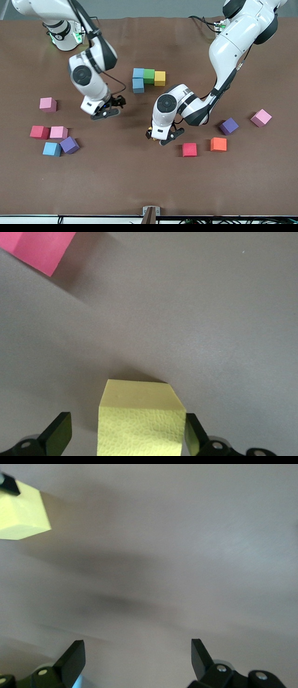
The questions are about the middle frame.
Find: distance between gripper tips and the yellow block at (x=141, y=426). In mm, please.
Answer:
about 40 mm
